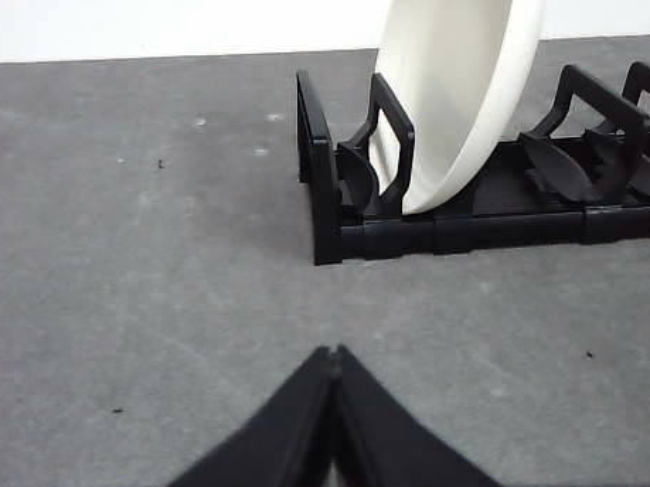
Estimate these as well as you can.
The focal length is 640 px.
(1) In this photo, does the surface at (224, 429) lie less than 17 cm from the point the shot was taken from? Return JSON.
Solution: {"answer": false}
(2) In this photo, does the cream-white plate @ (462, 47) lie less than 30 cm from the point the shot was taken from? Return JSON.
Solution: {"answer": false}
(3) In this photo, does the surface at (44, 157) lie less than 70 cm from the point the shot was taken from? Return JSON.
Solution: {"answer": true}
(4) In this photo, does the surface at (98, 21) lie less than 35 cm from the point the shot was taken from? Return JSON.
Solution: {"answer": false}
